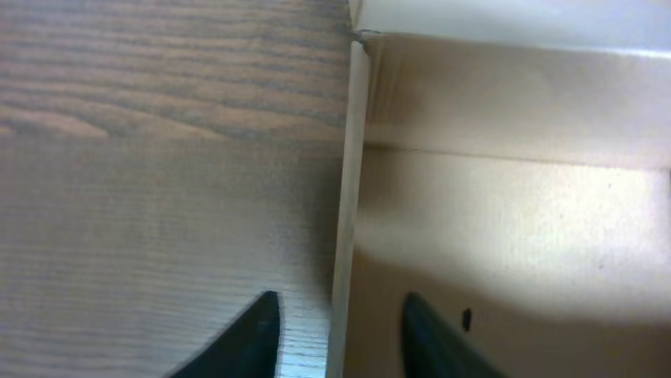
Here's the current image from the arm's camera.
Between the surface at <447, 348> and the surface at <582, 189>, the one closer to the camera is the surface at <447, 348>.
The 3D distance between the surface at <325, 272> and the surface at <179, 201> comes to 9.7 centimetres.
Out of the surface at <467, 352> and the surface at <151, 361>, the one further from the camera is the surface at <151, 361>.
